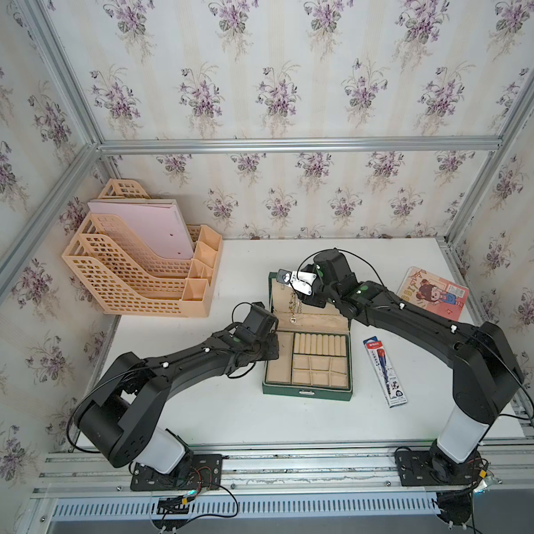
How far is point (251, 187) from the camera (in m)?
1.11
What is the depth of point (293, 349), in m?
0.89
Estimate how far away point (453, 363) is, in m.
0.47
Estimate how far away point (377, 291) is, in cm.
63.4
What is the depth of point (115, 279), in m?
0.87
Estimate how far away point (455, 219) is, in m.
1.21
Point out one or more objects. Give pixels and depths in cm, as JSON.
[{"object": "peach plastic file organizer", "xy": [109, 260], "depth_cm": 95.3}, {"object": "pink folder in organizer", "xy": [163, 233], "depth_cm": 97.0}, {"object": "boxed pen pack", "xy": [394, 395], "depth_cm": 85.0}]
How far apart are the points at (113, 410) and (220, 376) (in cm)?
20.3
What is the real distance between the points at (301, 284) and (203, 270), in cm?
42.7
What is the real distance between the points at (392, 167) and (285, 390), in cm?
77.1
